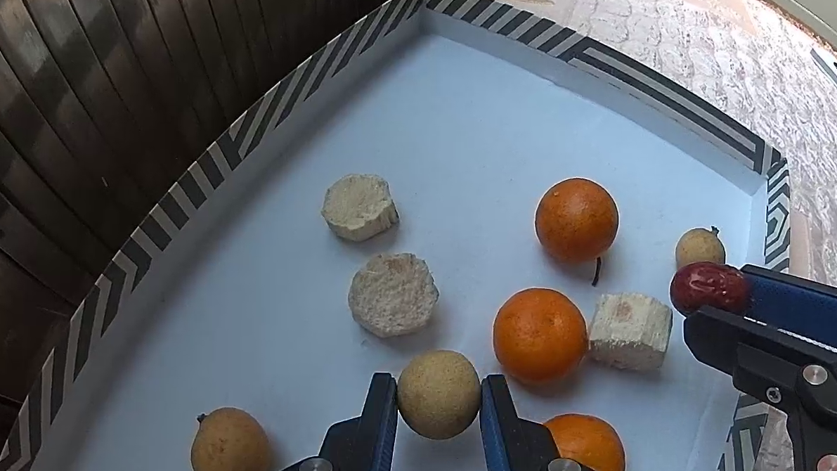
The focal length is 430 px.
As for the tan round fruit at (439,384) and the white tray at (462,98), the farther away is the white tray.
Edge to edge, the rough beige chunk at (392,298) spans 0.029 metres.
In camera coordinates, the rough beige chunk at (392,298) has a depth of 0.141 metres.
